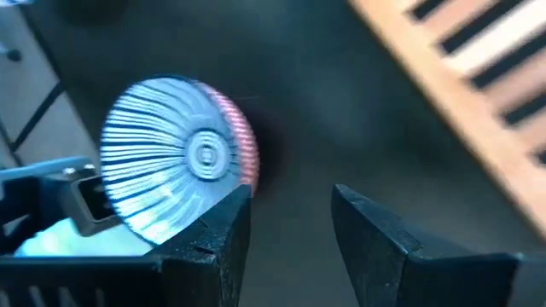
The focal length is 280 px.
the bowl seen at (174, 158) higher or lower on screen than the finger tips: higher
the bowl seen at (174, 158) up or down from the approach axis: down
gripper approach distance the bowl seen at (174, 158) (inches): 4.2
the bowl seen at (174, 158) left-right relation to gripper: left
